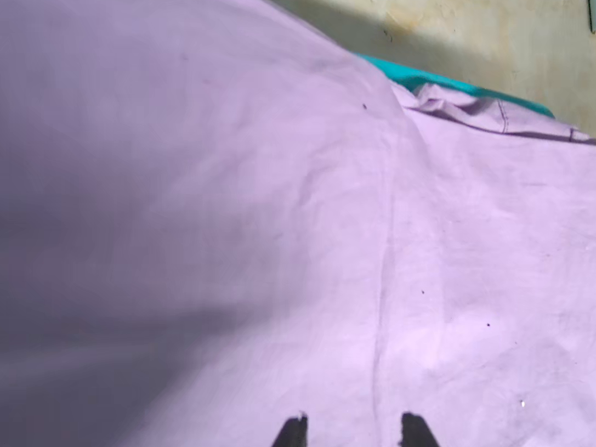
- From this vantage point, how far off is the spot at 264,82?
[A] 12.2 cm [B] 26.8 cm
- [A]
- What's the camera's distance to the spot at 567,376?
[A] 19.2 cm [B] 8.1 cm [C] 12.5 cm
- [A]
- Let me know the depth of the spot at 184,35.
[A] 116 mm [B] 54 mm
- [A]
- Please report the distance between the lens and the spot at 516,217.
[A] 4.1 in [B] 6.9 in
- [B]
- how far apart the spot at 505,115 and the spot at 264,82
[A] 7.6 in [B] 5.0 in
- [B]
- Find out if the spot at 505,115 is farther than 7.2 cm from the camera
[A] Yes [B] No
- [A]
